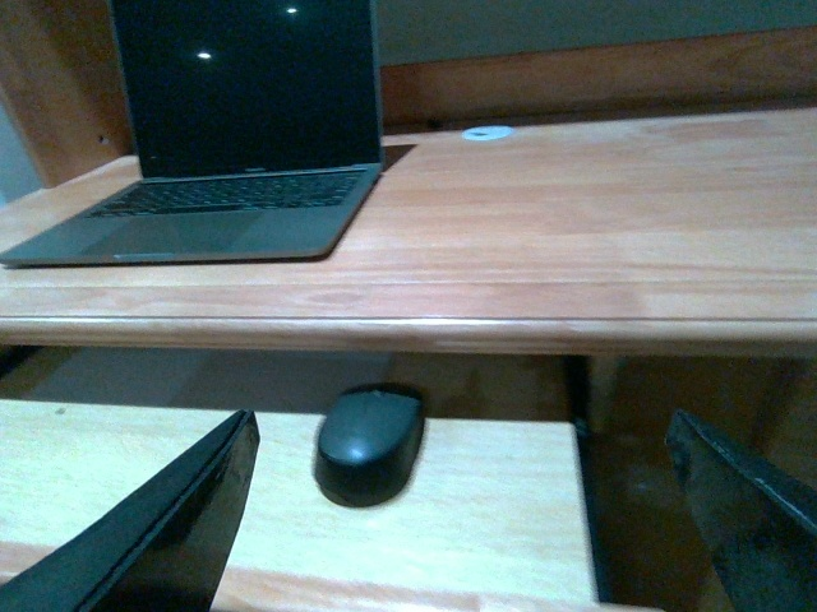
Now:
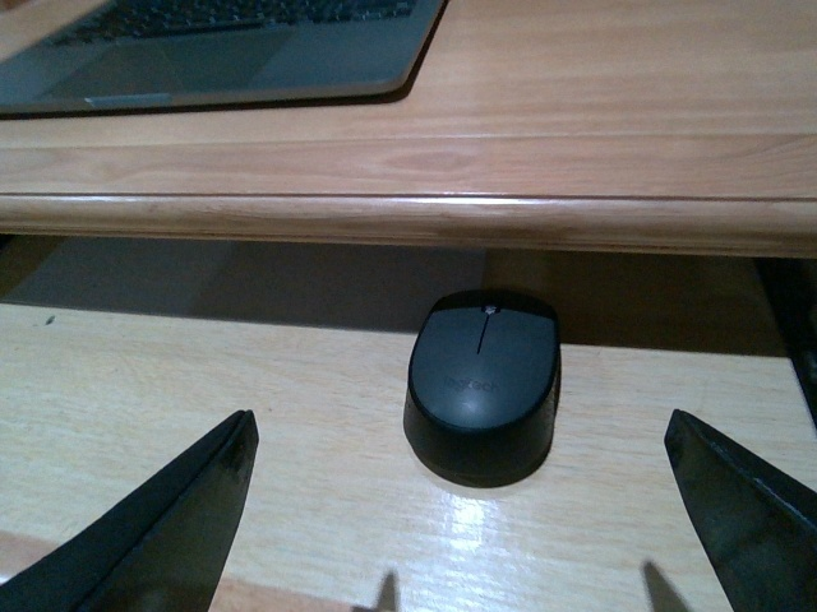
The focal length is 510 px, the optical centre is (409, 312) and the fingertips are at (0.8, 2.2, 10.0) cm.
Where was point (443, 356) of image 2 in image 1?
[341, 421]
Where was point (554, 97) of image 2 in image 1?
[420, 259]
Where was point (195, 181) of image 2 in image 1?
[186, 309]
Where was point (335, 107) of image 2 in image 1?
[283, 264]
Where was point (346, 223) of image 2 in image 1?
[281, 335]
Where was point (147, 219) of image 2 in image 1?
[150, 334]
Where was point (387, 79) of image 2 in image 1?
[317, 247]
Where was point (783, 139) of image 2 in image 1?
[541, 286]
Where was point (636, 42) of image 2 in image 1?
[477, 225]
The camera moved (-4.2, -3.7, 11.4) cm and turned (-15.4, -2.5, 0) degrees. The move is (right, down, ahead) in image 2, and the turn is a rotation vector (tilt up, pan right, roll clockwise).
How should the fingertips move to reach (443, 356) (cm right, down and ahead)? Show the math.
Match in image 1: (341, 421)
Lens distortion: small
With the camera's turn undone = (341, 421) rotated by (15.4, 2.5, 0) degrees = (365, 282)
Disparity in x = 365 - 443 = -78 px
Pixels from centre = 365 - 409 = -44 px
Depth = (focal length × move right - pixels from centre × move ahead) / disparity = (510 × (-4.2) - (-44) × 11.4) / (-78) = (-2142 - (-501.6)) / (-78) = -1640.4 / (-78) = 21.0 cm
Right of the camera = (x - centre x) × depth / focal length = (443 - 409) × 21.0 / 510 = 1.4 cm
Down from the camera = (y - centre y) × depth / focal length = (356 - 312) × 21.0 / 510 = 1.8 cm
Offset = (right, down, depth) - fingertips = (1.4, 1.8, 21.0) - (0.8, 2.2, 10.0) = (0.6, -0.4, 11.0) cm
If I closed now, would that point be between the fingertips? no
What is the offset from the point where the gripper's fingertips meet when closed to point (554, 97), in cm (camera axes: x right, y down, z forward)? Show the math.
Match in image 1: (420, 259)
Lens distortion: small
With the camera's turn undone = (420, 259) rotated by (15.4, 2.5, 0) degrees = (444, 113)
Disparity in x = 444 - 554 = -110 px
Pixels from centre = 444 - 409 = 35 px
Depth = (focal length × move right - pixels from centre × move ahead) / disparity = (510 × (-4.2) - 35 × 11.4) / (-110) = (-2142 - 399) / (-110) = -2541 / (-110) = 23.1 cm
Right of the camera = (x - centre x) × depth / focal length = (554 - 409) × 23.1 / 510 = 6.6 cm
Down from the camera = (y - centre y) × depth / focal length = (97 - 312) × 23.1 / 510 = -9.7 cm
Offset = (right, down, depth) - fingertips = (6.6, -9.7, 23.1) - (0.8, 2.2, 10.0) = (5.8, -11.9, 13.1) cm
If I closed now, would that point be between the fingertips? no
